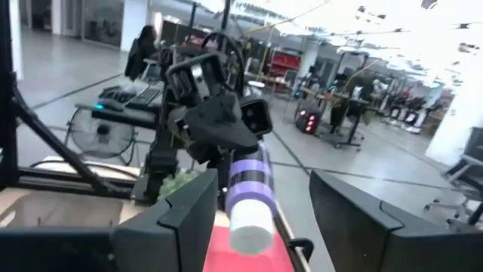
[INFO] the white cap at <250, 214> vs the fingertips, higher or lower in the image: lower
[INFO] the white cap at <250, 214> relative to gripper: left 0.2 in, then down 1.5 in, then forward 0.9 in
